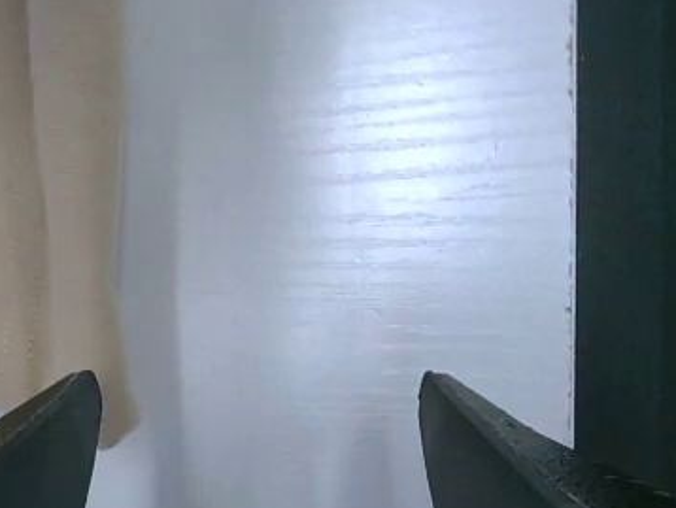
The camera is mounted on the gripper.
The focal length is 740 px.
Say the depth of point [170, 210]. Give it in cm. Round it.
Approximately 20 centimeters.
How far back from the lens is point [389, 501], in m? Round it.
That's 0.19 meters.
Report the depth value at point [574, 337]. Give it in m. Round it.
That's 0.18 meters.
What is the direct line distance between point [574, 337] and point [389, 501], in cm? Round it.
I'd say 6 centimeters.
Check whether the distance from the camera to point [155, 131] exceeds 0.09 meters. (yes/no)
Yes.
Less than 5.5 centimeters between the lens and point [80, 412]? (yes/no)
No.
